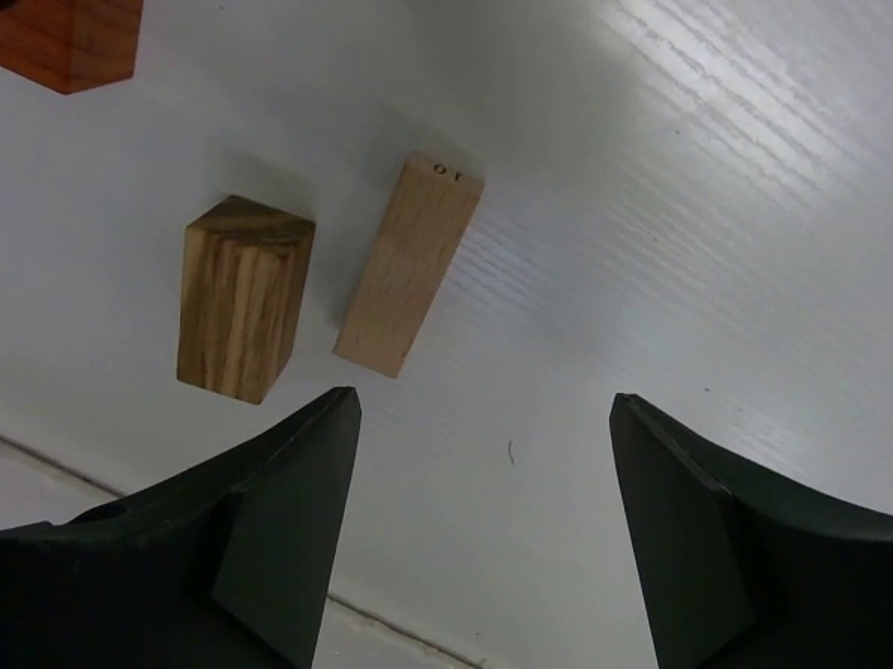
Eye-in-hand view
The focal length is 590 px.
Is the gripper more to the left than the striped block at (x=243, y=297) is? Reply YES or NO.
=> NO
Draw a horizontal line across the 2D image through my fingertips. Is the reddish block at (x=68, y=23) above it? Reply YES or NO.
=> YES
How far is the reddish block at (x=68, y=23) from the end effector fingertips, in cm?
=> 14 centimeters
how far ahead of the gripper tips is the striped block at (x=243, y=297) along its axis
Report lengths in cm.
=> 4 centimeters
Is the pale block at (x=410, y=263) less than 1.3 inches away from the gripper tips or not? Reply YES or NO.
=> NO
